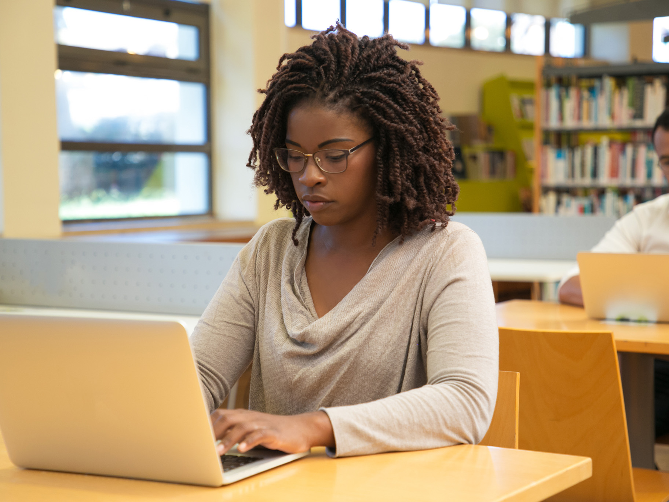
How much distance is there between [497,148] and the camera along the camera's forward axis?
8738mm

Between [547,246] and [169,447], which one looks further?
[547,246]

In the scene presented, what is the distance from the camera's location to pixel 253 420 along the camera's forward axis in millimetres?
976

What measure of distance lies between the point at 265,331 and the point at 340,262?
0.55 feet

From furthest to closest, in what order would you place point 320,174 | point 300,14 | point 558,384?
1. point 300,14
2. point 558,384
3. point 320,174

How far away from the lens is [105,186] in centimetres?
491

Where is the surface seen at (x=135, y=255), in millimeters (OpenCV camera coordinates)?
(-668, 17, 2681)

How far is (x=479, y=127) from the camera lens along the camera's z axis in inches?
334

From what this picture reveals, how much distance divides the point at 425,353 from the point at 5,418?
59 centimetres

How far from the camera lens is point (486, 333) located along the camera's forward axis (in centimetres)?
111

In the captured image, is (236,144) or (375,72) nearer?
(375,72)

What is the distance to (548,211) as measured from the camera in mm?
5596

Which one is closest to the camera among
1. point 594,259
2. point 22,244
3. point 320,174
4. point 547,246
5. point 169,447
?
point 169,447

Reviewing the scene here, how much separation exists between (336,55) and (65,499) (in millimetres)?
765

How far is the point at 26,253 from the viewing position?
2913 mm

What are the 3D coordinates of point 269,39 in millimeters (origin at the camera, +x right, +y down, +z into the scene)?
(-420, -1358, 5122)

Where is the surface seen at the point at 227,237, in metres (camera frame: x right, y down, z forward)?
(-0.55, -0.07, 4.10)

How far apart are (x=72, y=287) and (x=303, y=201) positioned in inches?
70.8

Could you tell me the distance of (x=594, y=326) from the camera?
223cm

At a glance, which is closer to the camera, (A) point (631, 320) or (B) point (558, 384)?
(B) point (558, 384)

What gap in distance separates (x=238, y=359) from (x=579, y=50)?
931 cm

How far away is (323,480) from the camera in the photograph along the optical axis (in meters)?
0.92

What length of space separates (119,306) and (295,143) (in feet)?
5.47
